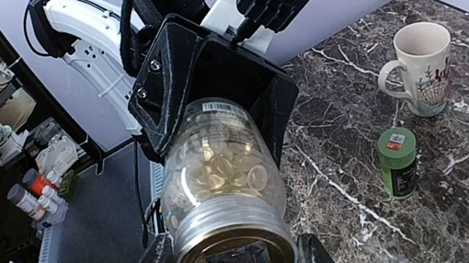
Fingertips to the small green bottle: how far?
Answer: around 0.325 m
